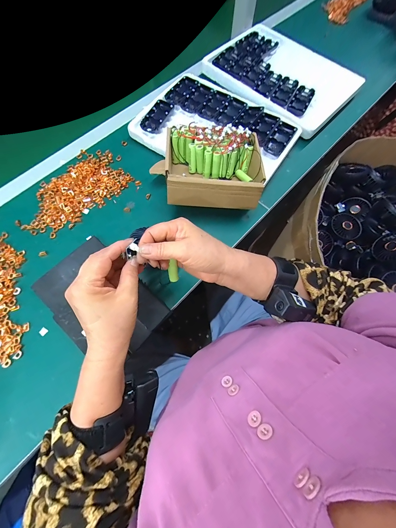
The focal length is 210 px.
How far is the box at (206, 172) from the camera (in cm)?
39.7
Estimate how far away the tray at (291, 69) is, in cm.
53.3
